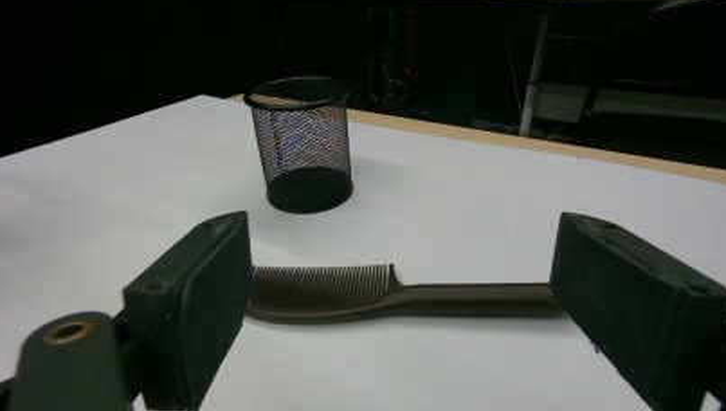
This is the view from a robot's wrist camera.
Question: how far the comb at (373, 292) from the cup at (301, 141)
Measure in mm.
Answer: About 137 mm

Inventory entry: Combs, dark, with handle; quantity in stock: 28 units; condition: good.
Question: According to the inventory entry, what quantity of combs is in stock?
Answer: The inventory entry lists 28 units in stock.

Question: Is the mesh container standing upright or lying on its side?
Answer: Standing upright.

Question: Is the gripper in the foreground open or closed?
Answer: It is open.

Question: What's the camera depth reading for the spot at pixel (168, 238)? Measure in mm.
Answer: About 322 mm

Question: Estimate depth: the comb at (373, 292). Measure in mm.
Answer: About 246 mm

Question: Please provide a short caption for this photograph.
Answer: A dark comb and a black mesh cup rest on a white tabletop before a robotic gripper.

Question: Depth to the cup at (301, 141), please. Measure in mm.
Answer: About 313 mm

